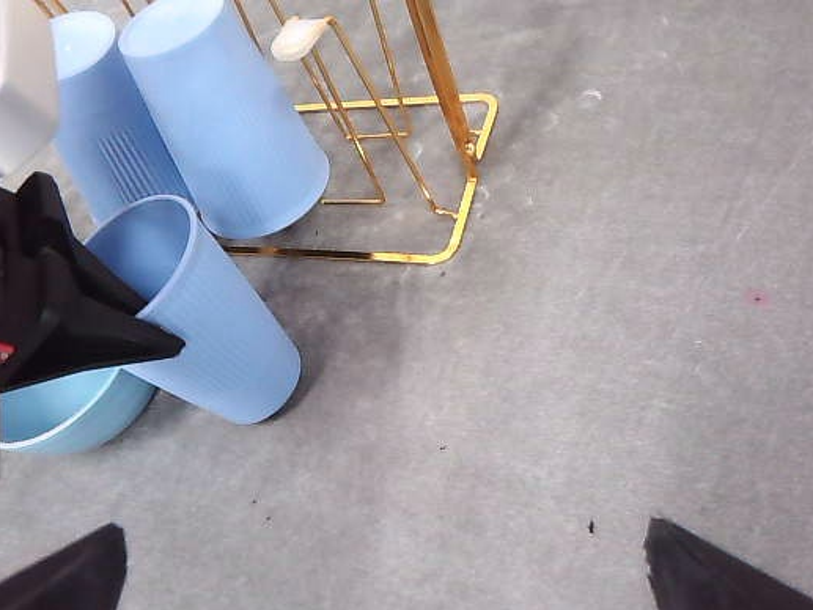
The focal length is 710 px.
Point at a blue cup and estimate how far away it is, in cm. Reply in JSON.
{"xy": [253, 165], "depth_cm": 37.3}
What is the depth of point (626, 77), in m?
0.418
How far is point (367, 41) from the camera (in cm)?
52.2
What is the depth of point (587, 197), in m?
0.389
